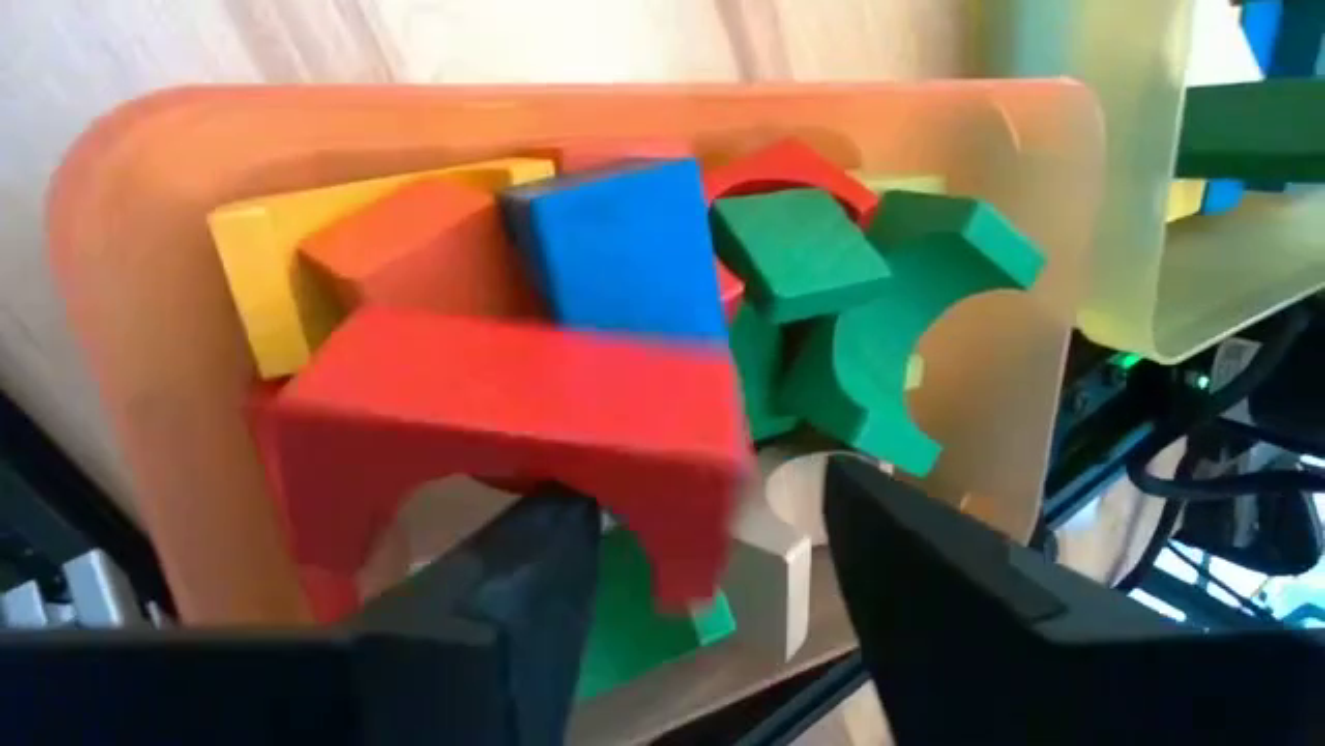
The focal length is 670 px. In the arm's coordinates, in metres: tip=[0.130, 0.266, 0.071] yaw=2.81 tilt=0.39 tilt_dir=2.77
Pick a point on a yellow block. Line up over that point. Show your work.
Yellow block: at (261, 270)
Going straight down, the gripper lands at: (584, 342)
Gap right in the image: about -0.063 m
Gap up in the image: about 0.035 m
Image right, in the arm's axes = (cos(yaw), sin(yaw)) = (cos(2.81), sin(2.81)) = (-0.946, 0.326)
Image up, in the arm's axes = (-sin(yaw), cos(yaw)) = (-0.326, -0.946)
Move = gap right * image right + gap up * image up = -0.063 * (-0.946, 0.326) + 0.035 * (-0.326, -0.946) = (0.048, -0.054) m
Goal = tip + move = (0.130, 0.266) + (0.048, -0.054) = (0.178, 0.212) m
Length of the move = sqrt(0.048^2 + (-0.054)^2) = 0.072 m
Already lined up (within 0.02 m)? 0.072 >= 0.02, so no
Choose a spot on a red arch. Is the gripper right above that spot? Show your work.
Red arch: at (518, 415)
Going straight down, the gripper lands at: (584, 342)
Gap right in the image: about -0.033 m
Gap up in the image: about 0.022 m (as if seen from straight overhead; perspective puts the point's pixel below the landing spot)
Image right, in the arm's axes = (cos(yaw), sin(yaw)) = (cos(2.81), sin(2.81)) = (-0.946, 0.326)
Image up, in the arm's axes = (-sin(yaw), cos(yaw)) = (-0.326, -0.946)
Move = gap right * image right + gap up * image up = -0.033 * (-0.946, 0.326) + 0.022 * (-0.326, -0.946) = (0.024, -0.032) m
Goal = tip + move = (0.130, 0.266) + (0.024, -0.032) = (0.154, 0.234) m
Length of the move = sqrt(0.024^2 + (-0.032)^2) = 0.040 m
Lined up (within 0.02 m)? 0.040 >= 0.02, so no
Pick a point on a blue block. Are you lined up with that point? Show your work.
Blue block: at (617, 245)
Going straight down, the gripper lands at: (584, 342)
Gap right in the image: about -0.012 m (as if seen from straight overhead; perspective puts the point's pixel right of the landing spot)
Gap up in the image: about 0.038 m
Image right, in the arm's axes = (cos(yaw), sin(yaw)) = (cos(2.81), sin(2.81)) = (-0.946, 0.326)
Image up, in the arm's axes = (-sin(yaw), cos(yaw)) = (-0.326, -0.946)
Move = gap right * image right + gap up * image up = -0.012 * (-0.946, 0.326) + 0.038 * (-0.326, -0.946) = (-0.001, -0.040) m
Goal = tip + move = (0.130, 0.266) + (-0.001, -0.040) = (0.129, 0.226) m
Length of the move = sqrt((-0.001)^2 + (-0.040)^2) = 0.040 m
Lined up (within 0.02 m)? 0.040 >= 0.02, so no
